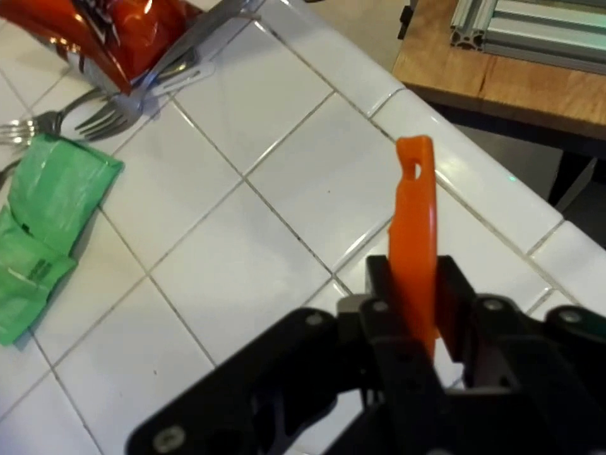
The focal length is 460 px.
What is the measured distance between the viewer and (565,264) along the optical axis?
30.0 cm

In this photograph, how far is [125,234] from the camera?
1.348ft

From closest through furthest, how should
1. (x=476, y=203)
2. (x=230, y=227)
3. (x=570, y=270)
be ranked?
1. (x=570, y=270)
2. (x=476, y=203)
3. (x=230, y=227)

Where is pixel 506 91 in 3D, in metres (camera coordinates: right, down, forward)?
(0.210, -0.140, 0.467)

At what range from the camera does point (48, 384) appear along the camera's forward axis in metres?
0.397

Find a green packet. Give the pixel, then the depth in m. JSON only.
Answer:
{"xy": [41, 234], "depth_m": 0.413}

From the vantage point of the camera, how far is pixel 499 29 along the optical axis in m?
0.456

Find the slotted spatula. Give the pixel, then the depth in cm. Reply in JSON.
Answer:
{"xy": [415, 215], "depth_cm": 15.8}

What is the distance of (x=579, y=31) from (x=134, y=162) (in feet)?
1.459

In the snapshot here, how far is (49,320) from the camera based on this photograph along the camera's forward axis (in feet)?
1.352

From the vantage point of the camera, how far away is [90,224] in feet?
1.387

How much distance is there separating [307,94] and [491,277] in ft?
0.680

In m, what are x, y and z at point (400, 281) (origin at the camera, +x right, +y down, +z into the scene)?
(0.033, 0.018, 0.155)

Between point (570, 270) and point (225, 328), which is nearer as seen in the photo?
point (570, 270)

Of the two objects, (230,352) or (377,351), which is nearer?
(377,351)

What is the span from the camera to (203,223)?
391 millimetres

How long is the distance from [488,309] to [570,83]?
1.406 feet

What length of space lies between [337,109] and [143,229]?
19.4 cm

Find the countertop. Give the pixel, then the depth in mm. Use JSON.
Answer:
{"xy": [205, 272], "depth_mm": 380}

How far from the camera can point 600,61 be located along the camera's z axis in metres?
0.442
